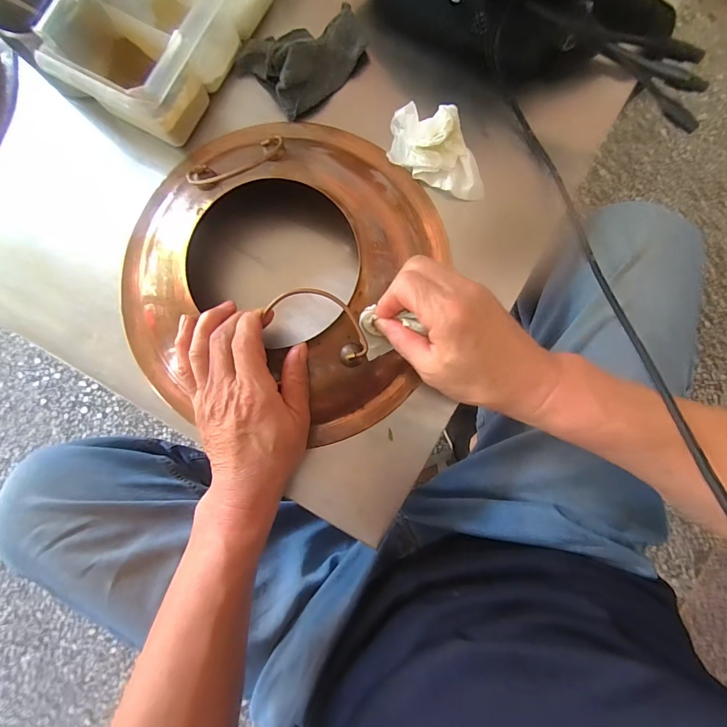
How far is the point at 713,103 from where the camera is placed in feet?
2.665

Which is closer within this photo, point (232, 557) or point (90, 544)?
point (232, 557)

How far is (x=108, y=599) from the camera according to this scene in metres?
0.325

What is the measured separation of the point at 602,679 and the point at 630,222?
339mm

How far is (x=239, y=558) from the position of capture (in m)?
0.275

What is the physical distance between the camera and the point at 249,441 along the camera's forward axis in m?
0.270

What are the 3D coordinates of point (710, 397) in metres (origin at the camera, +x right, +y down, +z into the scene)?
(0.690, 0.067, 0.761)

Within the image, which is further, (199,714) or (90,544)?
(90,544)

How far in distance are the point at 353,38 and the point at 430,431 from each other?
364 mm

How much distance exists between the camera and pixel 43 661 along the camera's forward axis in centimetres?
75.9

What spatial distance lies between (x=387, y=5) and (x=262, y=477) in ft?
1.423

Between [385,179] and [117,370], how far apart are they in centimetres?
29.5

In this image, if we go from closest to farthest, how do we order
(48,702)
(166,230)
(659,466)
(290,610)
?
1. (659,466)
2. (166,230)
3. (290,610)
4. (48,702)

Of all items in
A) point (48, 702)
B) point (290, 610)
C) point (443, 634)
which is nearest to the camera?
point (443, 634)

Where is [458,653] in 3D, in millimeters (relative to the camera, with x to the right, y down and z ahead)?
(63, 194, 255)

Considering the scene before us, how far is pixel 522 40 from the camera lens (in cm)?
31.5

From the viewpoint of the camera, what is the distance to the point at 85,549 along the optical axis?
1.086 feet

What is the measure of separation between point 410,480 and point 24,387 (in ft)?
2.935

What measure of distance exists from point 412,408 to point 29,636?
0.970 metres

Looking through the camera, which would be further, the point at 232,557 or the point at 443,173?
the point at 443,173

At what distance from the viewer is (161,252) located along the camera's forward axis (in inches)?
12.70

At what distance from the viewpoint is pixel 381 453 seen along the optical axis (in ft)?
1.081

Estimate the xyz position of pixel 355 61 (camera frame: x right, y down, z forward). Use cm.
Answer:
(-0.8, -27.8, 35.2)
